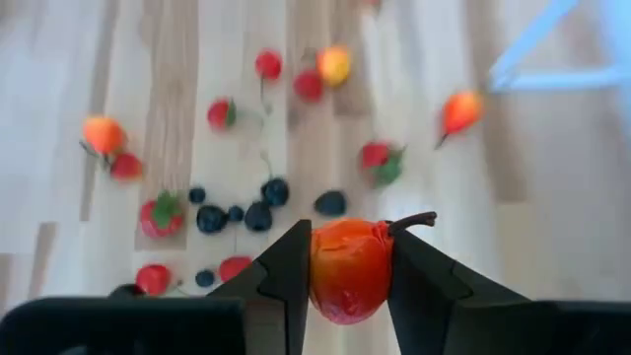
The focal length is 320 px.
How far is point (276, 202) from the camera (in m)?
0.265
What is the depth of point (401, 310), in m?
0.083
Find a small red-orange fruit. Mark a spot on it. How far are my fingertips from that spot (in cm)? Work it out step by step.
Where the fingertips would meet: pixel (347, 233), depth ≈ 10.9 cm
Small red-orange fruit: pixel (350, 268), depth ≈ 8.4 cm
Ahead = object depth - fingertip depth = 8.4 - 10.9 = -2.5 cm
Right of the fingertips ≈ -0.1 cm
Down from the fingertips ≈ 0.5 cm
Straight-line distance = sqrt(ahead^2 + right^2 + down^2) = sqrt((-2.5)^2 + (-0.1)^2 + 0.5^2) = 2.6 cm
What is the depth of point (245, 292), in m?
0.060
